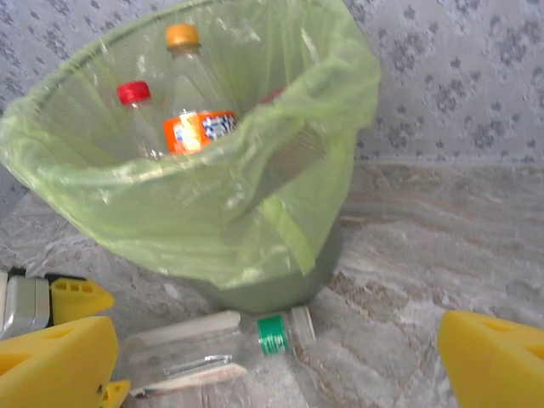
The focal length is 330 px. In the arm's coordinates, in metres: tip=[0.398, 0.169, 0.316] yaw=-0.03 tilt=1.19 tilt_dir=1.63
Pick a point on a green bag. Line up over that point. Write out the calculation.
Green bag: pixel (235, 214)
Where the gripper would land: below the picture
Gap right in the picture ≈ -0.036 m
Gap up in the picture ≈ 0.094 m
Picture right, in the arm's axes = (cos(yaw), sin(yaw)) = (cos(-0.03), sin(-0.03)) = (1.000, -0.030)
Picture up, in the arm's axes = (-sin(yaw), cos(yaw)) = (0.030, 1.000)
Move = gap right × picture right + gap up × picture up = -0.036 × (1.000, -0.030) + 0.094 × (0.030, 1.000) = (-0.033, 0.095) m
Goal = tip + move = (0.398, 0.169) + (-0.033, 0.095) = (0.365, 0.264) m
Distance to move = √((-0.033)² + 0.095²) = 0.101 m
Lined up before the move (within 0.02 m)? 0.101 ≥ 0.02, so no
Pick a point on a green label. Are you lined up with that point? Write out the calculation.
Green label: pixel (273, 336)
Where the gripper would land: below the picture
Gap right in the picture ≈ -0.058 m
Gap up in the picture ≈ 0.094 m
Picture right, in the arm's axes = (cos(yaw), sin(yaw)) = (cos(-0.03), sin(-0.03)) = (1.000, -0.030)
Picture up, in the arm's axes = (-sin(yaw), cos(yaw)) = (0.030, 1.000)
Move = gap right × picture right + gap up × picture up = -0.058 × (1.000, -0.030) + 0.094 × (0.030, 1.000) = (-0.055, 0.096) m
Goal = tip + move = (0.398, 0.169) + (-0.055, 0.096) = (0.343, 0.265) m
Distance to move = √((-0.055)² + 0.096²) = 0.111 m
Lined up (within 0.02 m)? 0.111 ≥ 0.02, so no
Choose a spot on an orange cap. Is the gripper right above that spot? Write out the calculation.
Orange cap: pixel (180, 34)
Where the gripper would land: below the picture
Gap right in the picture ≈ -0.083 m
Gap up in the picture ≈ 0.281 m
Picture right, in the arm's axes = (cos(yaw), sin(yaw)) = (cos(-0.03), sin(-0.03)) = (1.000, -0.030)
Picture up, in the arm's axes = (-sin(yaw), cos(yaw)) = (0.030, 1.000)
Move = gap right × picture right + gap up × picture up = -0.083 × (1.000, -0.030) + 0.281 × (0.030, 1.000) = (-0.075, 0.283) m
Goal = tip + move = (0.398, 0.169) + (-0.075, 0.283) = (0.323, 0.452) m
Distance to move = √((-0.075)² + 0.283²) = 0.293 m
Lined up (within 0.02 m)? 0.293 ≥ 0.02, so no
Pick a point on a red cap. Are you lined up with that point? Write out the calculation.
Red cap: pixel (131, 93)
Where the gripper would land: below the picture
Gap right in the picture ≈ -0.156 m
Gap up in the picture ≈ 0.277 m
Picture right, in the arm's axes = (cos(yaw), sin(yaw)) = (cos(-0.03), sin(-0.03)) = (1.000, -0.030)
Picture up, in the arm's axes = (-sin(yaw), cos(yaw)) = (0.030, 1.000)
Move = gap right × picture right + gap up × picture up = -0.156 × (1.000, -0.030) + 0.277 × (0.030, 1.000) = (-0.148, 0.282) m
Goal = tip + move = (0.398, 0.169) + (-0.148, 0.282) = (0.250, 0.451) m
Distance to move = √((-0.148)² + 0.282²) = 0.318 m
Lined up (within 0.02 m)? 0.318 ≥ 0.02, so no
